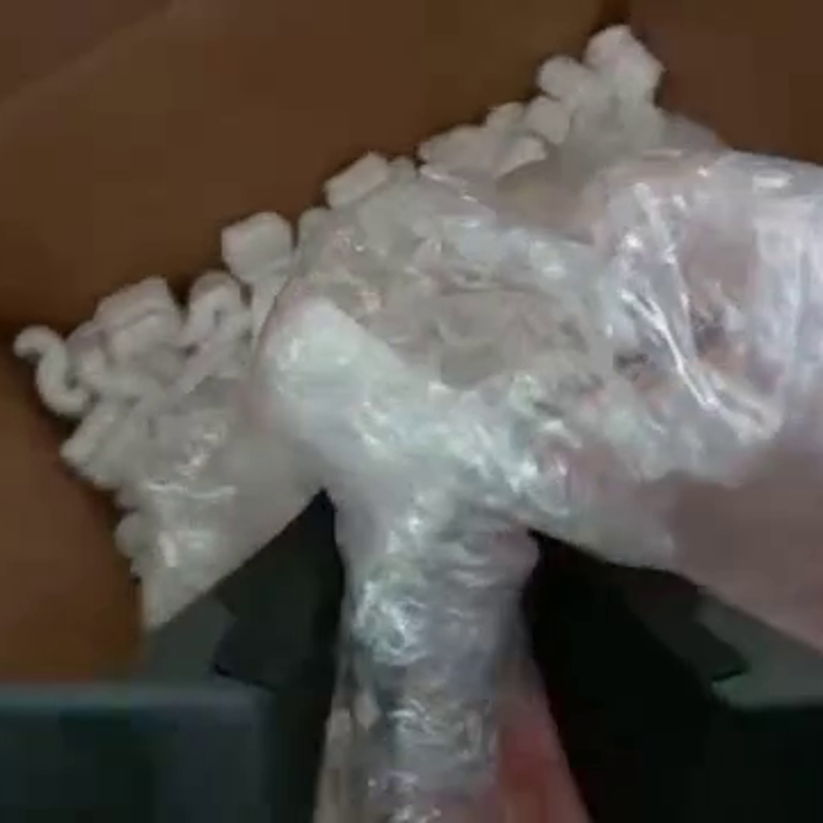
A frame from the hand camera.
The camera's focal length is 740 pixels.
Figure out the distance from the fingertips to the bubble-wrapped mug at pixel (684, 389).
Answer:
Distance from the claw tips to the bubble-wrapped mug at pixel (684, 389) is estimated at 4.2 cm.
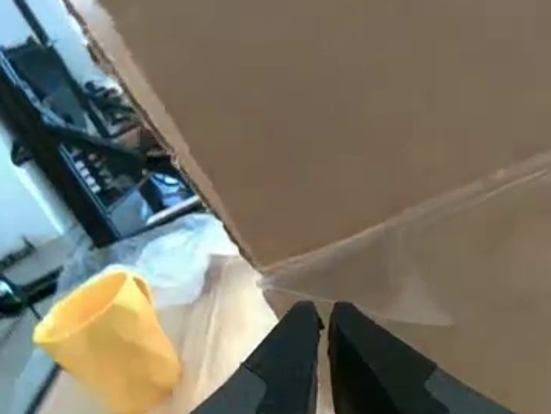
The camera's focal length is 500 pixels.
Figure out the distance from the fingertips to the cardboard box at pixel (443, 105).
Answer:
Distance from the claw tips to the cardboard box at pixel (443, 105) is estimated at 5.9 cm.
